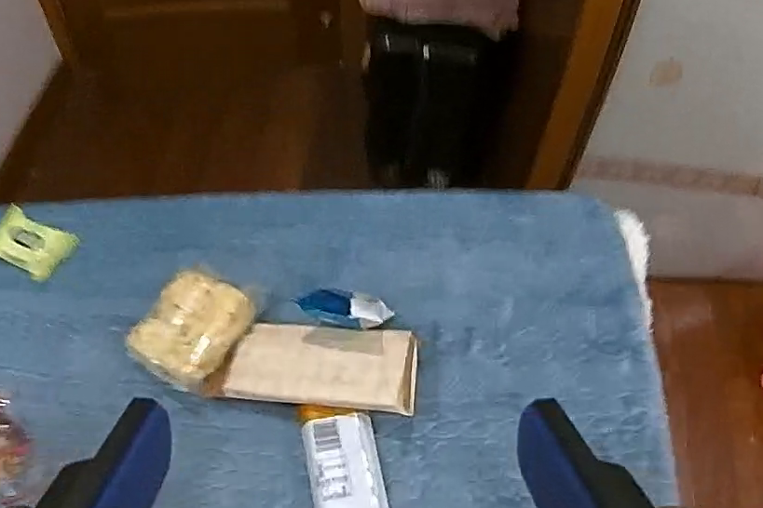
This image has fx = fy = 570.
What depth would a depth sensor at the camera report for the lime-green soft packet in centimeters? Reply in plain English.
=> 41.3 centimetres or so.
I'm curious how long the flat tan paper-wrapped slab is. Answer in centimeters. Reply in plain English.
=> About 11.8 centimetres.
